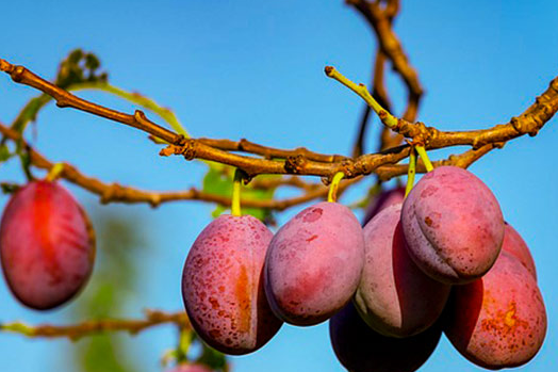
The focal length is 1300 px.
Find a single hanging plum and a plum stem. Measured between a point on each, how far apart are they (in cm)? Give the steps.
Single hanging plum: pixel (229, 285), depth ≈ 40.4 cm
Plum stem: pixel (410, 173), depth ≈ 40.3 cm
Gap across the image ≈ 6.6 cm
Depth gap = 40.4 − 40.3 = 0.1 cm
Distance = √(gap across the image² + depth gap²) = √(6.6² + 0.1²) = 6.6 cm
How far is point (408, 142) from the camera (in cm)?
40.1
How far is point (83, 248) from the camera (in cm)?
54.4
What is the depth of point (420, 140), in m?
0.398
